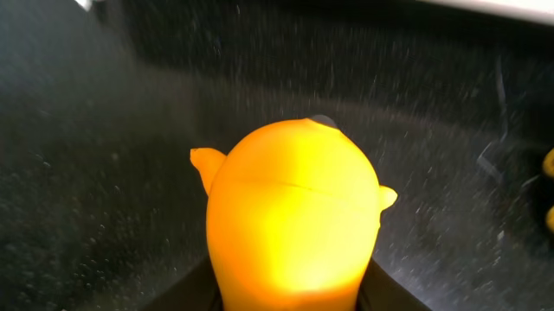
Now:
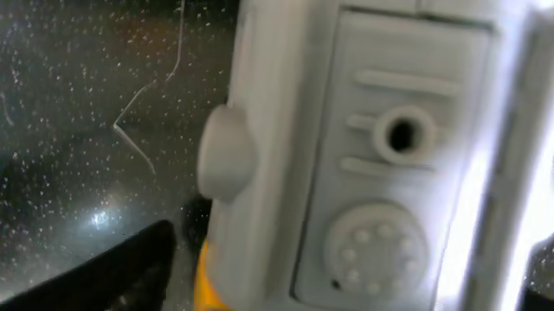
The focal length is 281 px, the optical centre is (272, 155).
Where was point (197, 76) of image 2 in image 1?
[511, 149]
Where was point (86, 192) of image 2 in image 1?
[463, 200]
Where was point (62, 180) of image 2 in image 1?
[450, 194]
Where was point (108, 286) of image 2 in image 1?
on the gripper
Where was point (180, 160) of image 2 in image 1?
[508, 185]
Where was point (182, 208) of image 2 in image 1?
[512, 209]
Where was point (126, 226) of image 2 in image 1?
[487, 217]
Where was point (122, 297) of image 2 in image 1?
on the gripper
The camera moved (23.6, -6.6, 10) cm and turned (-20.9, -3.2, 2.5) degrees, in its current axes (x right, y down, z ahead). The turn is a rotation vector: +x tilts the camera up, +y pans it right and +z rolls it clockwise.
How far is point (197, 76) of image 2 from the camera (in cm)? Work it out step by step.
In image 1: (511, 149)
Lens distortion: small
With the camera's turn undone = (511, 149) rotated by (20.9, 3.2, -2.5) degrees = (560, 24)
Parallax in x = 560 - 197 = 363 px
Pixels from centre = 560 - 272 = 288 px
Depth = (focal length × move right - pixels from centre × move ahead) / parallax = (281 × 23.6 - 288 × 10) / 363 = (6631.6 - 2880) / 363 = 3751.6 / 363 = 10.3 cm
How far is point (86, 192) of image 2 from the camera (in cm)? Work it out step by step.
In image 1: (463, 200)
Lens distortion: small
With the camera's turn undone = (463, 200) rotated by (20.9, 3.2, -2.5) degrees = (490, 87)
Parallax in x = 490 - 86 = 404 px
Pixels from centre = 490 - 272 = 218 px
Depth = (focal length × move right - pixels from centre × move ahead) / parallax = (281 × 23.6 - 218 × 10) / 404 = (6631.6 - 2180) / 404 = 4451.6 / 404 = 11.0 cm
